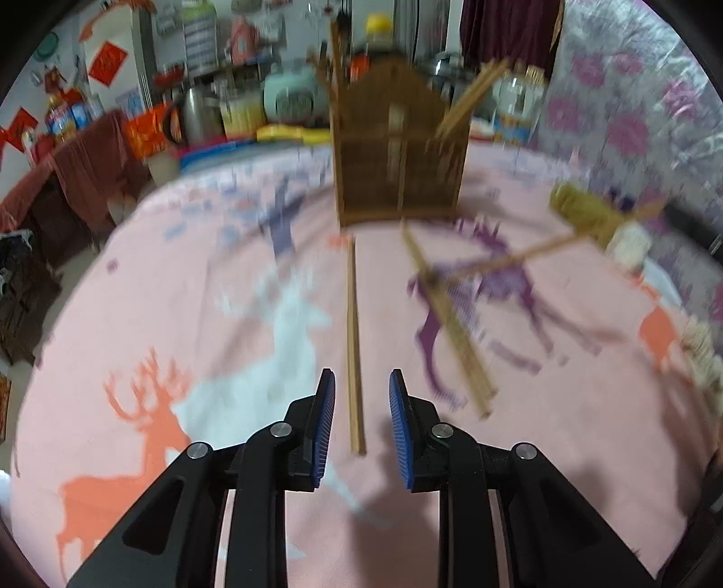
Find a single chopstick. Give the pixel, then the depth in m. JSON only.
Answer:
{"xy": [354, 344], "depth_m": 0.202}

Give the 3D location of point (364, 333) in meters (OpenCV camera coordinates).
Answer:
(0.001, 0.019, 0.209)

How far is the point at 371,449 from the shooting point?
0.15 metres

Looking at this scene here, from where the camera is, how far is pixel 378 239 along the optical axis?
0.29 m

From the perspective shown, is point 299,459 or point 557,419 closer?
point 299,459

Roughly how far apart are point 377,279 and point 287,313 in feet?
0.28

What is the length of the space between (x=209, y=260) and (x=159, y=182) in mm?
1841

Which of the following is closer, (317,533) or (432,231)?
(317,533)

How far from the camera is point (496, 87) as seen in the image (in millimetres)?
686

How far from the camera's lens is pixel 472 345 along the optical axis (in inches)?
7.89

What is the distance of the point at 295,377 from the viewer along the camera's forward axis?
0.18 meters

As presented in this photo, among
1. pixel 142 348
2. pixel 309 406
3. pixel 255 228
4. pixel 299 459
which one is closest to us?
pixel 299 459

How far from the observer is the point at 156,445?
13.6 centimetres

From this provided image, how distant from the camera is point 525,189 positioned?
1.376ft

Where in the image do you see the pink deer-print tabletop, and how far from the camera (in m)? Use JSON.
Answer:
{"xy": [190, 317], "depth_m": 0.214}

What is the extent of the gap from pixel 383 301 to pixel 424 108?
0.24m

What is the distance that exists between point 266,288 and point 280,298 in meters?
0.02

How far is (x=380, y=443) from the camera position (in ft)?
0.50

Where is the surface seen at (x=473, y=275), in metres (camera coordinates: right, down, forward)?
(0.107, -0.032, 0.255)
